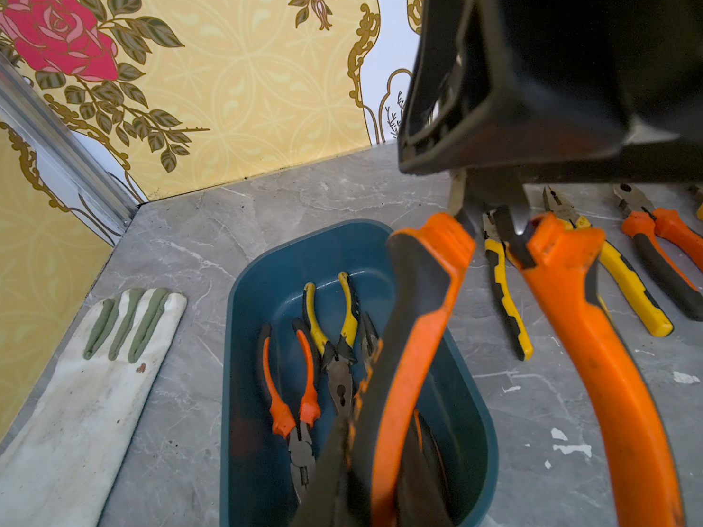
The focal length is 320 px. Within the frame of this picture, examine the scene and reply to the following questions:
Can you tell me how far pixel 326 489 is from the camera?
6.8 centimetres

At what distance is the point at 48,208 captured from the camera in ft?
1.609

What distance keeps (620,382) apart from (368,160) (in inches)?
18.40

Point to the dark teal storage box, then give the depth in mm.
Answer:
(231,323), 274 mm

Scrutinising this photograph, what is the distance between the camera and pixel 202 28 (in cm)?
42.9

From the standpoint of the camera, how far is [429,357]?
2.59 inches

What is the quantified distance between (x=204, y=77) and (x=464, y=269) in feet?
1.754

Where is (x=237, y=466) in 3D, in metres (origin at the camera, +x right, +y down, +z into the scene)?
(-0.072, 0.121, 0.210)

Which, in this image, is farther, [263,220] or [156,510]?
[263,220]

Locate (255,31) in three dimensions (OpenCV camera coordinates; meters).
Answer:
(-0.131, -0.299, 0.434)

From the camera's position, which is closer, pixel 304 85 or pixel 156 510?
pixel 156 510

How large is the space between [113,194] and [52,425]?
38.7 centimetres

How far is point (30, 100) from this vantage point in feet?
1.528

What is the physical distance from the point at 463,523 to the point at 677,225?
1.019 ft

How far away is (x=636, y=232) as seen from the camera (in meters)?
0.290

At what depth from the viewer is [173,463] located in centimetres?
28.3

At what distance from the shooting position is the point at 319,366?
0.934 feet

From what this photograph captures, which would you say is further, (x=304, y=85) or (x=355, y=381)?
(x=304, y=85)
